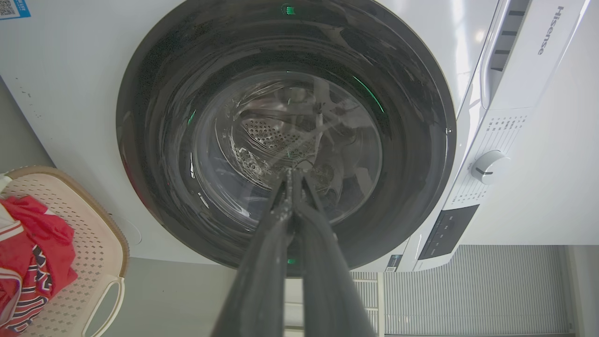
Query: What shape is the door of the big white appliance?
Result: Round
Query: Taking 62 centimetres as the threshold, is point column 434, row 144 beyond it from the camera? Return a boolean.
Result: False
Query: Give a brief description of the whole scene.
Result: A white front-loading washing machine with a dark-rimmed door fills most of the view, with gripper jaws reaching in front of it. A light-coloured basket holding red clothing sits to one side, and window blinds are visible in a corner. The camera view is turned sideways.
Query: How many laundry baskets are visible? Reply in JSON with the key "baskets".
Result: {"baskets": 1}
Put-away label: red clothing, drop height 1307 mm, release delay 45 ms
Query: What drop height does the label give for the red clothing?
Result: 1307 mm
Query: How far is the basket @ column 100, row 243 away from point column 151, row 155, in centimetres? Digits only.
Result: 27
Query: What depth does the camera see the basket @ column 100, row 243 at, in centimetres? Digits only.
Result: 46
Query: how far between point column 54, row 318 and point column 453, row 240
Measure in centimetres. Digits only.
Result: 80
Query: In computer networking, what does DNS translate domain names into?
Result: IP addresses
